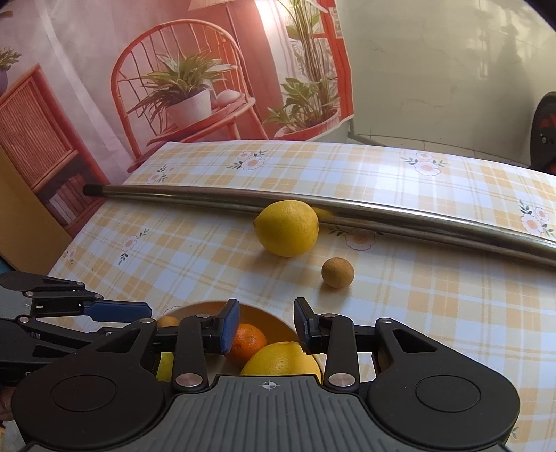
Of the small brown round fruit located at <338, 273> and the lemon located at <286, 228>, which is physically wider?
the lemon
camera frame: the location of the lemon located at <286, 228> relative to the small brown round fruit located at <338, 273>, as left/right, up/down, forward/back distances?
left: 1.7 in / up: 1.5 in / forward: 0.8 in
